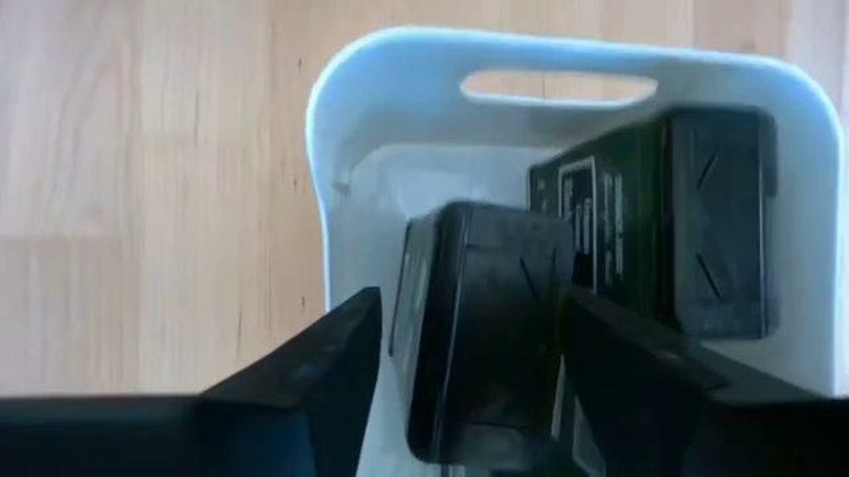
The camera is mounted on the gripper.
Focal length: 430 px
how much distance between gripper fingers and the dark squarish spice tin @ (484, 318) 0.017 m.
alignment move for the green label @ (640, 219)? Right 0.046 m, up 0.021 m.
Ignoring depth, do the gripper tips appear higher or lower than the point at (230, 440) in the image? Higher.
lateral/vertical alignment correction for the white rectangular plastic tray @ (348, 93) Left 0.029 m, up 0.052 m.
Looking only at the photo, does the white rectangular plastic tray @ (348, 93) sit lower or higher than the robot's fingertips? Higher.
